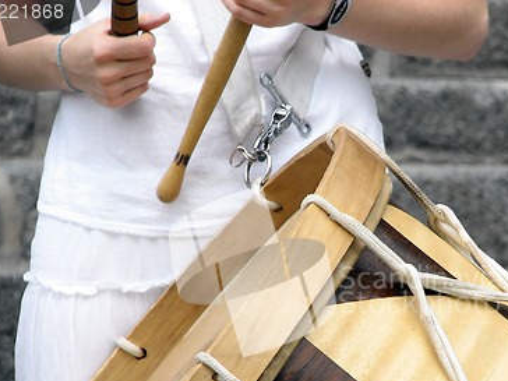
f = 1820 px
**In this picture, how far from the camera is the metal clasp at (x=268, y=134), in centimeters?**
Seen from the camera, the metal clasp at (x=268, y=134) lies at a depth of 181.0 cm.

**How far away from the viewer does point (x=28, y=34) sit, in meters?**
Point (x=28, y=34) lies at roughly 1.893 m from the camera.

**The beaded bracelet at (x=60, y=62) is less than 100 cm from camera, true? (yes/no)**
no

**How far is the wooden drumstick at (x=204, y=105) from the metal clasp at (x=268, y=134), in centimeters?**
The 3D distance between the wooden drumstick at (x=204, y=105) and the metal clasp at (x=268, y=134) comes to 9.0 cm.

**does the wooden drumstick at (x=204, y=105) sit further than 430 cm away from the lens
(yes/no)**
no

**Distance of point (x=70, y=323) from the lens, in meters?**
The camera sees point (x=70, y=323) at a depth of 1.833 m.

